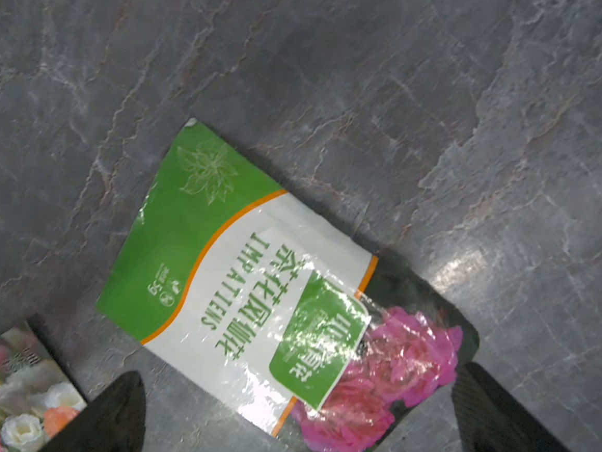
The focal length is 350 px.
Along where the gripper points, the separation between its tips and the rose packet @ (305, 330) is 5.0 cm.
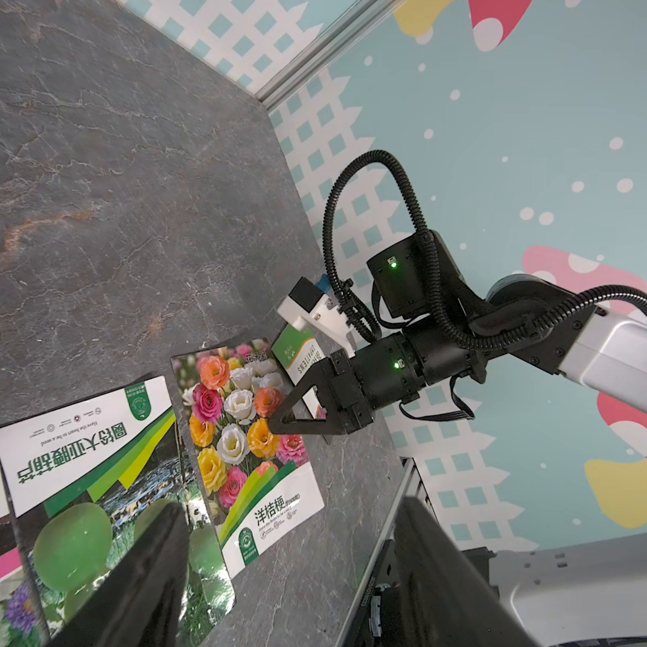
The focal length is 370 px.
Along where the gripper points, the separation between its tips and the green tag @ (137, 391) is 16.3 cm.
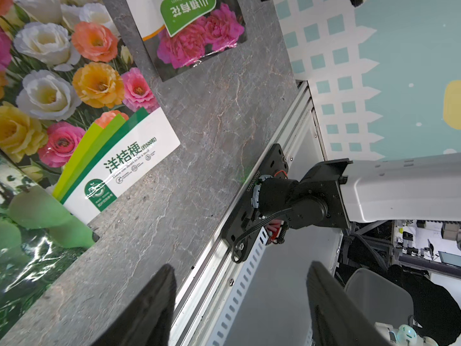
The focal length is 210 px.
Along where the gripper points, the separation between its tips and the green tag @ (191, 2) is 21.4 cm.
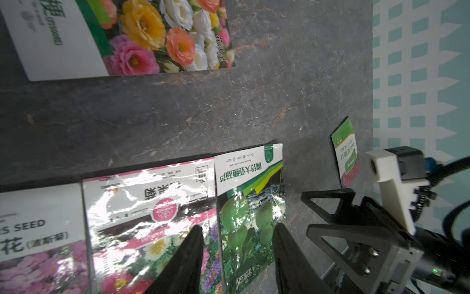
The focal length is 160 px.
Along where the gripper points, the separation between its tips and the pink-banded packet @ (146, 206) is 5.0 cm.
